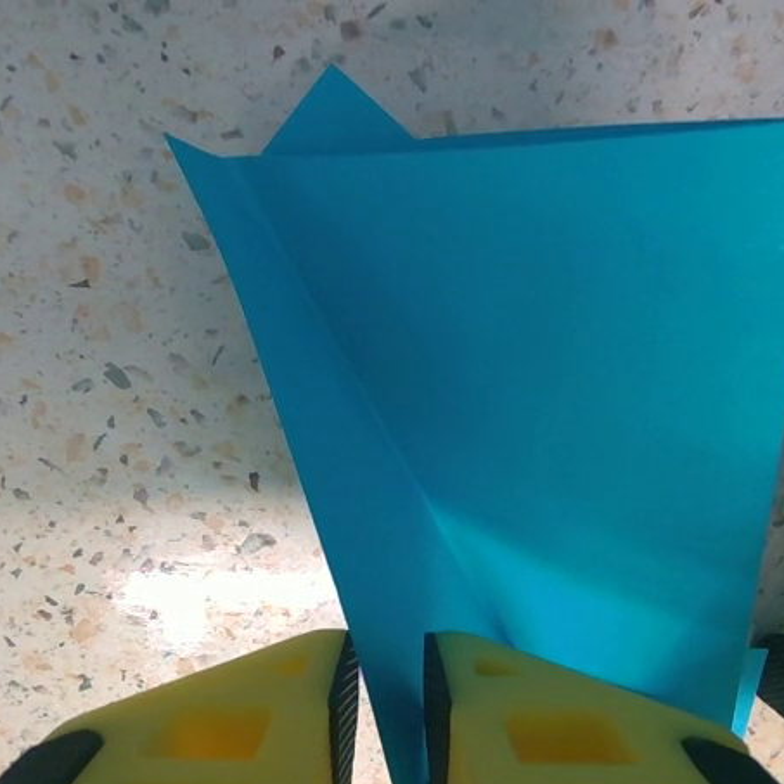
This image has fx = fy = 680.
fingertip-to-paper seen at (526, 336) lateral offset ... 0.020 m to the right
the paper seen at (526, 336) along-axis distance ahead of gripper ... 0.030 m
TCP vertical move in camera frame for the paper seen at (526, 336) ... up
